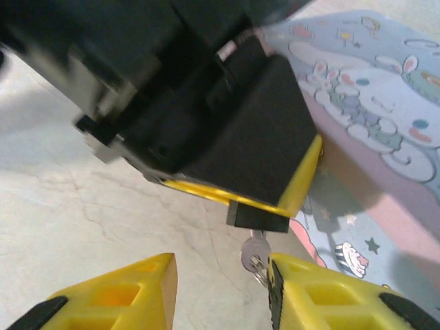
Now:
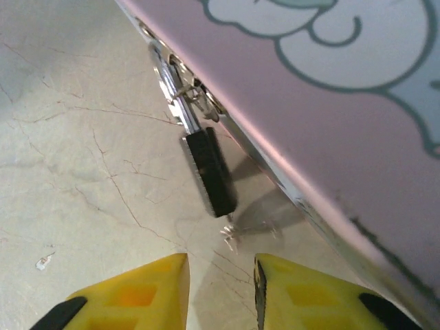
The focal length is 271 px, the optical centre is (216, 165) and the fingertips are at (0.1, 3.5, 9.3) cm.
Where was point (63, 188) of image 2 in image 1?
[170, 222]
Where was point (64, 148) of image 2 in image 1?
[178, 195]
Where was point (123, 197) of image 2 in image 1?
[214, 247]
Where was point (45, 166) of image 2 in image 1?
[159, 200]
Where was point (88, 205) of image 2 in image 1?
[186, 242]
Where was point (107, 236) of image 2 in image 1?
[194, 270]
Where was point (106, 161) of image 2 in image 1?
[208, 217]
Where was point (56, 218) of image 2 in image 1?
[157, 241]
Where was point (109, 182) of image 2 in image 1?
[206, 233]
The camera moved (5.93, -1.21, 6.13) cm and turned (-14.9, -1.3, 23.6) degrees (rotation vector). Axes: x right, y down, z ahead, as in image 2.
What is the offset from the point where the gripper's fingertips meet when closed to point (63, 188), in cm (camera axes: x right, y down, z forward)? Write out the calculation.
Same point in image 1: (170, 222)
Lens distortion: small
Without the rotation = (170, 222) rotated by (14.9, 1.3, -23.6) degrees = (189, 165)
Shift in x = 189 - 63 = 126 px
Pixels from centre = 189 - 216 = -27 px
Depth = (focal length * move right - pixels from centre * move ahead) / shift = (271 * 5.93 - (-27) * 6.13) / 126 = (1607.03 - (-165.51)) / 126 = 1772.54 / 126 = 14.1 cm
Right of the camera = (x - centre x) * depth / focal length = (63 - 216) * 14.1 / 271 = -8.0 cm
Down from the camera = (y - centre y) * depth / focal length = (188 - 165) * 14.1 / 271 = 1.2 cm
From the fingertips = (right, down, depth) - fingertips = (-8.0, 1.2, 14.1) - (0.1, 3.5, 9.3) = (-8.1, -2.3, 4.8) cm
If I closed now, would that point be between the fingertips? no
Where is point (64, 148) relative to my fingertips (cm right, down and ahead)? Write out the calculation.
Same point in image 1: (178, 195)
Lens distortion: small
Without the rotation = (178, 195) rotated by (14.9, 1.3, -23.6) degrees = (185, 138)
Shift in x = 185 - 64 = 121 px
Pixels from centre = 185 - 216 = -31 px
Depth = (focal length * move right - pixels from centre * move ahead) / shift = (271 * 5.93 - (-31) * 6.13) / 121 = (1607.03 - (-190.03)) / 121 = 1797.06 / 121 = 14.9 cm
Right of the camera ~ -8.5 cm
Down from the camera ~ -1.0 cm
From the fingertips = (right, down, depth) - fingertips = (-8.5, -1.0, 14.9) - (0.1, 3.5, 9.3) = (-8.6, -4.5, 5.6) cm
If I closed now, would that point be between the fingertips? no
